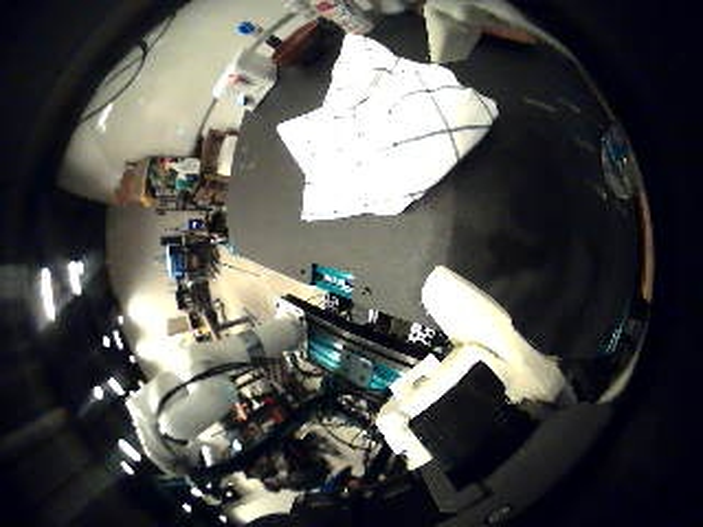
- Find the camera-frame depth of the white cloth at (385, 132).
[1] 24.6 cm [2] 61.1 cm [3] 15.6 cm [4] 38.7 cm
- [3]
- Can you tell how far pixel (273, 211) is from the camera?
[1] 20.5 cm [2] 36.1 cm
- [2]
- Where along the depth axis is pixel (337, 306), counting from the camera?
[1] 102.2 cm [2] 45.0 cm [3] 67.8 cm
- [2]
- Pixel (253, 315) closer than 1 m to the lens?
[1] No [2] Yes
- [1]
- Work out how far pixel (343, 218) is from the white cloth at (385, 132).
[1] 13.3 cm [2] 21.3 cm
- [1]
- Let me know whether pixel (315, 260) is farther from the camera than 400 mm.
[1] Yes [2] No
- [2]
